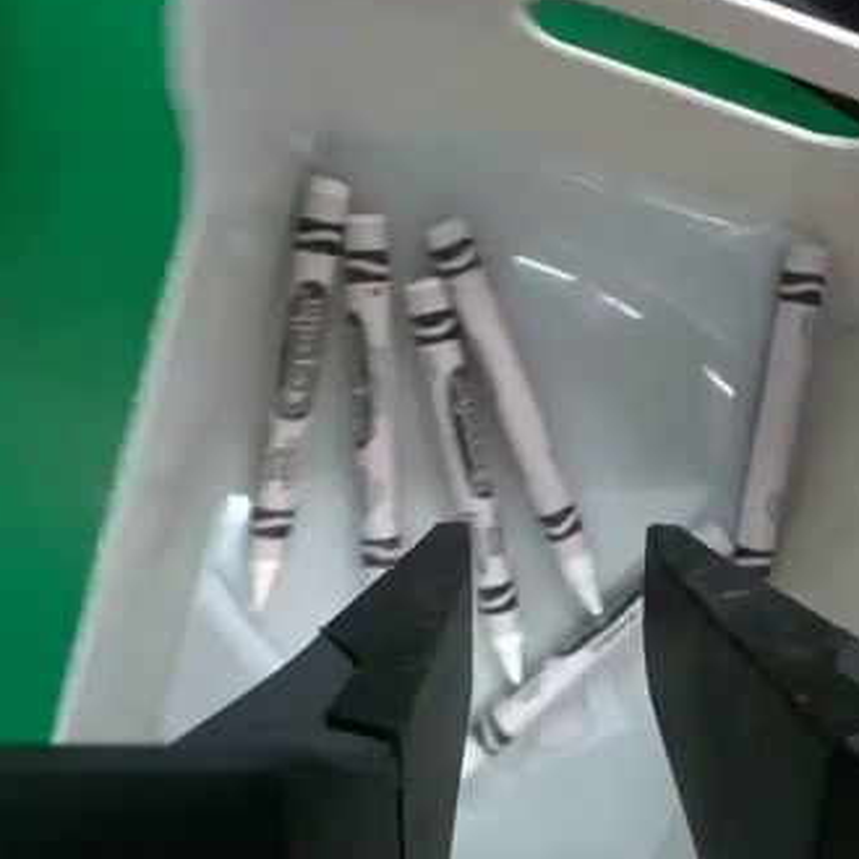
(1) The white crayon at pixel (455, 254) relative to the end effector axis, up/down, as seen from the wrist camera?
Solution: 2.6 cm up
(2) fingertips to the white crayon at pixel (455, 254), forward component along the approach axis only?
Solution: 8.4 cm
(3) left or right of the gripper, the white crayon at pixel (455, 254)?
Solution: left
